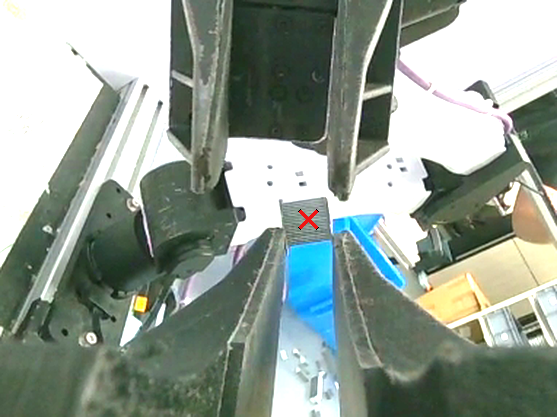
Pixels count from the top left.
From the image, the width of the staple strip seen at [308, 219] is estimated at 1.3 cm.
